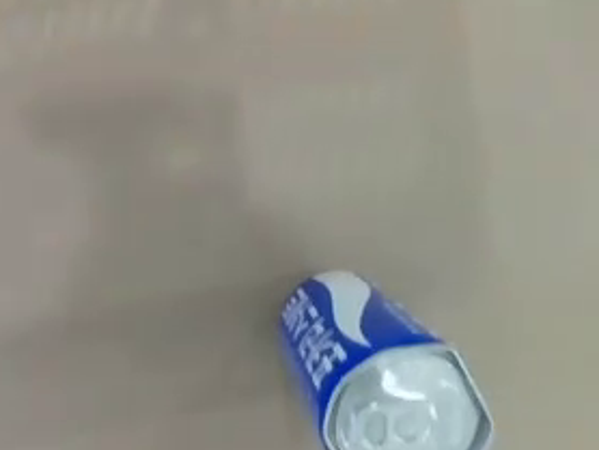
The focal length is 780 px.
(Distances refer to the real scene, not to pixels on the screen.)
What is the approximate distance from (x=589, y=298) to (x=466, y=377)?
17.7cm

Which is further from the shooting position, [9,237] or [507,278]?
[507,278]

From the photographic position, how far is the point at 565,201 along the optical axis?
1.200 feet

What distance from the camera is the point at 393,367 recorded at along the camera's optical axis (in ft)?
0.723

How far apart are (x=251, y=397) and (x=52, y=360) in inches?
3.62

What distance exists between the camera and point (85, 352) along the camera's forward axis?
1.105 feet

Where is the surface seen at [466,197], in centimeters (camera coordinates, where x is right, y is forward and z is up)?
(7.7, 35.8, 1.4)

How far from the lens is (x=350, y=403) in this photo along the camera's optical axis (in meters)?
0.219

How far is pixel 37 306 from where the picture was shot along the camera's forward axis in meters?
0.332

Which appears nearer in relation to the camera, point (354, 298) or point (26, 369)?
point (354, 298)

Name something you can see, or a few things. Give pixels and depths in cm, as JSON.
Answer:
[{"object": "can", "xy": [382, 392], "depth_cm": 21.9}]

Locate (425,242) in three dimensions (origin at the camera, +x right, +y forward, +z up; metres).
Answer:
(0.058, 0.357, -0.008)

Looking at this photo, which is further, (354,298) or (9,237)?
(9,237)

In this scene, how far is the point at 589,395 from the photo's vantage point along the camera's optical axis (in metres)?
0.376

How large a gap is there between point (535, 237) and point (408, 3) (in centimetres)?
12.7

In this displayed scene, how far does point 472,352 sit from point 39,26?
0.250m

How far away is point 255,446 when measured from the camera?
352 mm

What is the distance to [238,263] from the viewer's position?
1.131 ft
